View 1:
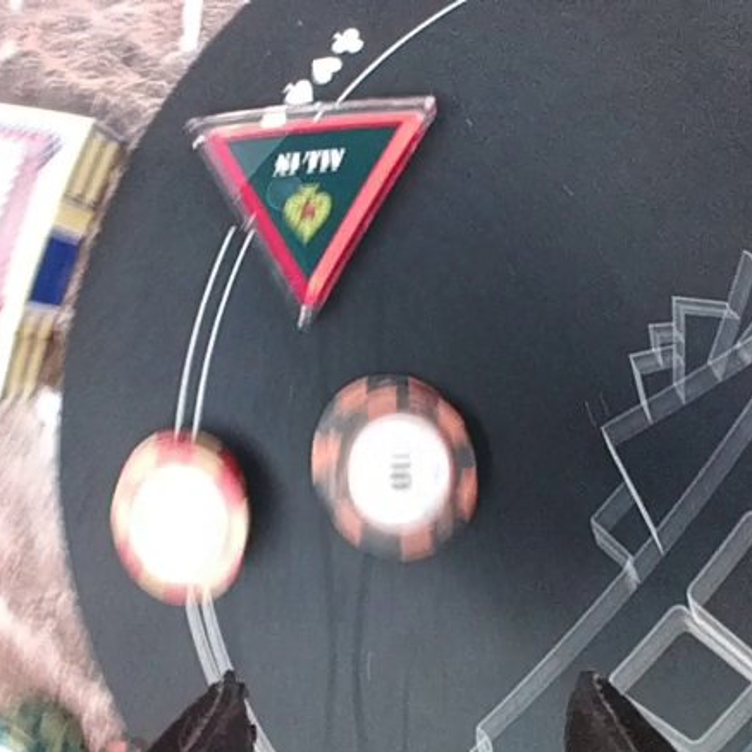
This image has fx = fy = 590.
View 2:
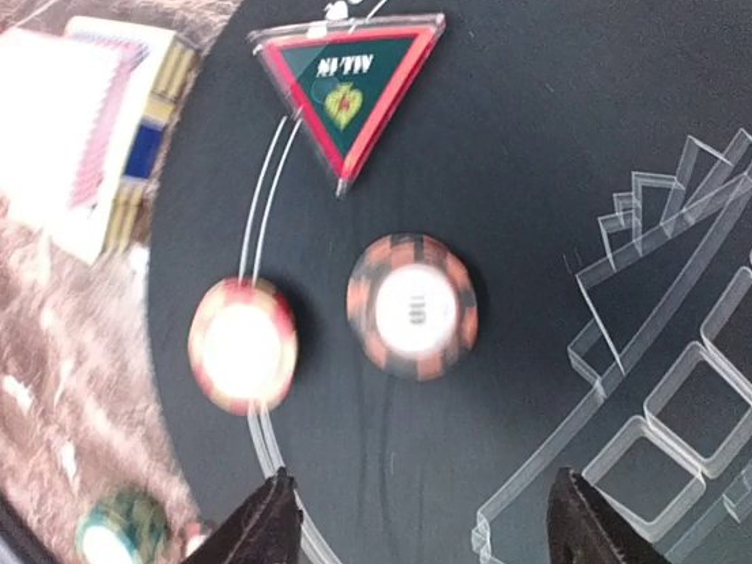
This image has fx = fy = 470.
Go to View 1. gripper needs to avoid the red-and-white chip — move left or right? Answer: Right
